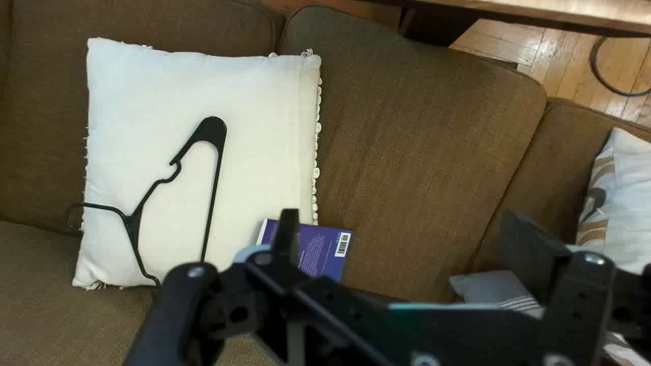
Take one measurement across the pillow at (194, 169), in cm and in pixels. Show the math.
True size ~ 40.5 cm
Endpoints: (86, 163), (317, 177)
Apparent size = sqrt((317 - 86)**2 + (177 - 163)**2) = 231 px
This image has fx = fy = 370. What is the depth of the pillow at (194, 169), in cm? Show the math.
Distance = focal length * true size / apparent size = 370 * 40.5 / 231 = 64.9 cm
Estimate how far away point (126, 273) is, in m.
0.655
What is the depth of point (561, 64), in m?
1.138
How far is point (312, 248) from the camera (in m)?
0.713
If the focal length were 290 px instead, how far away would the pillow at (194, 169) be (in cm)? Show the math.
Distance = focal length * true size / apparent size = 290 * 40.5 / 231 = 50.8 cm
